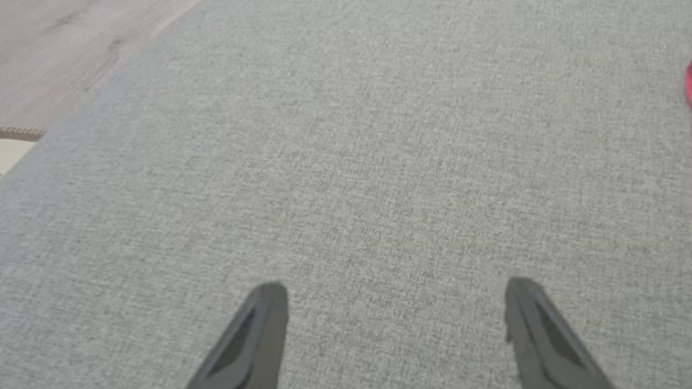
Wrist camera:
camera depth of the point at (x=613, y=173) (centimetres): 19.8
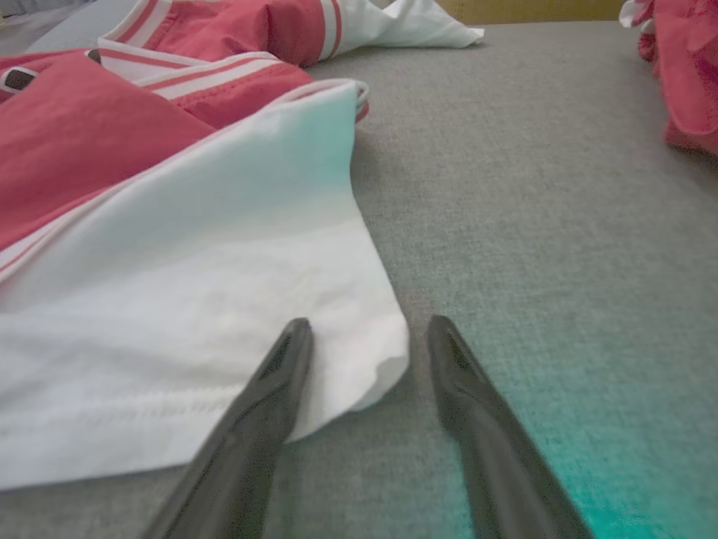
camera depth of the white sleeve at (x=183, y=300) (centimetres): 10.8
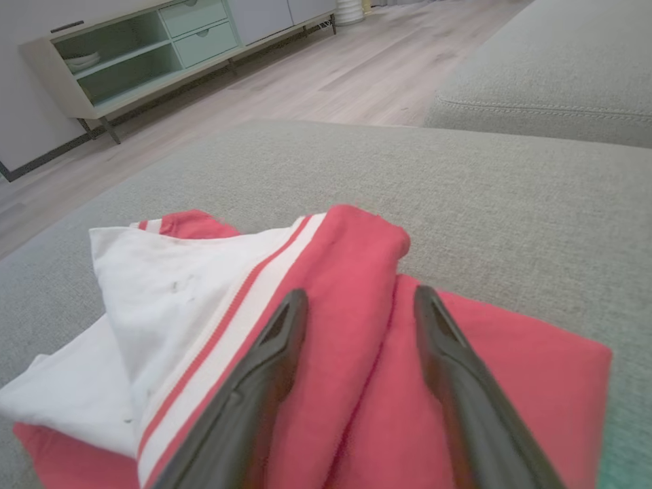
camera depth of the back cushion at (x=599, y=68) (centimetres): 37.3
